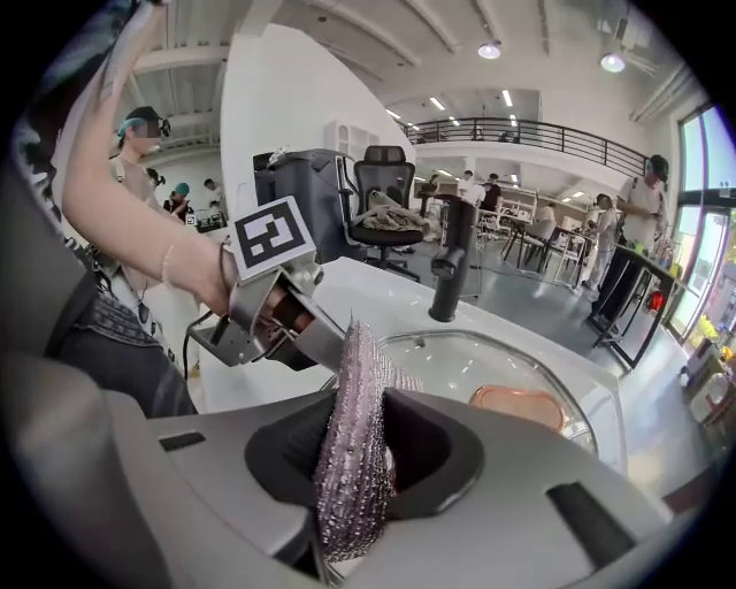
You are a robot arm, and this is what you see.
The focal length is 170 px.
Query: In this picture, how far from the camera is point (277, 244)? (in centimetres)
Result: around 12.4 cm
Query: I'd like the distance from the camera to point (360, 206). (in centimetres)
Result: around 135.7 cm
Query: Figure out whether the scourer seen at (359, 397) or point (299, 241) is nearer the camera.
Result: the scourer seen at (359, 397)
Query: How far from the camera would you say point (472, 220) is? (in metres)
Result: around 0.195 m
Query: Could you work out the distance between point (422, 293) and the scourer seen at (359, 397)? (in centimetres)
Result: around 28.7 cm
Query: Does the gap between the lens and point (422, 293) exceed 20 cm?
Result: yes
